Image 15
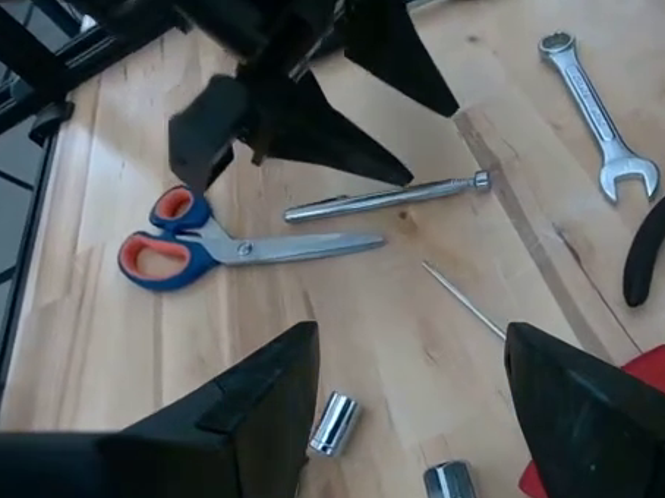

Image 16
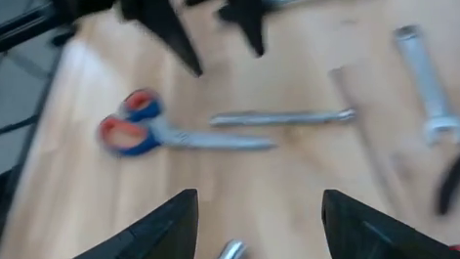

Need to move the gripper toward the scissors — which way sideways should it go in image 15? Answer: left
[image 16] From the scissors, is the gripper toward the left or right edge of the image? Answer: right
